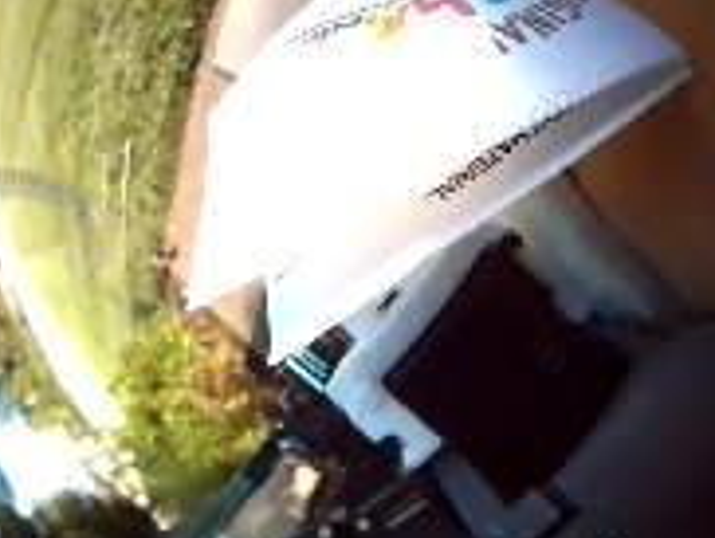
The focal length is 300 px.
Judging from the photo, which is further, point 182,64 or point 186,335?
point 186,335

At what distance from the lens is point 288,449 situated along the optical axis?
0.70 metres

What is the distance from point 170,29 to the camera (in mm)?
886

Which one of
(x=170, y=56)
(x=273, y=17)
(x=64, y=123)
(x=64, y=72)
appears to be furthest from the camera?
(x=64, y=123)

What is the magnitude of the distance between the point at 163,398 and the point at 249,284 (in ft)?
3.10

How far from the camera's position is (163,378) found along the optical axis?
161.0 centimetres

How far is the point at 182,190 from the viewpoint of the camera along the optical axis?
139.3 cm

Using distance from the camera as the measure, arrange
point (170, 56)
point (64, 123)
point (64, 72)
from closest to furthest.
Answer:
point (170, 56), point (64, 72), point (64, 123)

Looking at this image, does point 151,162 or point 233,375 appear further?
point 233,375

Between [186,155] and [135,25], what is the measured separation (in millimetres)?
809

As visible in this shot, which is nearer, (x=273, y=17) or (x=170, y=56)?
(x=273, y=17)

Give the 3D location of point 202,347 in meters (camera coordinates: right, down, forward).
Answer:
(-1.026, 0.581, 1.871)

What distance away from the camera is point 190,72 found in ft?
3.34

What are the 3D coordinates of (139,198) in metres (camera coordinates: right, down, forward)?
(-1.389, -0.416, 1.545)

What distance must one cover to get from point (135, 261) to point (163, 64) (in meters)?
1.59

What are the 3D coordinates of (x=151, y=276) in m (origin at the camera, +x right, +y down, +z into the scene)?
(-1.565, 0.121, 1.964)

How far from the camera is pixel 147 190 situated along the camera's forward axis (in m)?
1.47

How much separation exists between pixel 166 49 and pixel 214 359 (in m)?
1.91

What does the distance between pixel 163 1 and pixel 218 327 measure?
1.98m

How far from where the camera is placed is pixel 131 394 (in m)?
1.47

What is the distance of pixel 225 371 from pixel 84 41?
2.57m

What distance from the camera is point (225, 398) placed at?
174.6 centimetres

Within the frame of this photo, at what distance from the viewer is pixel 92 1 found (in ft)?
2.91
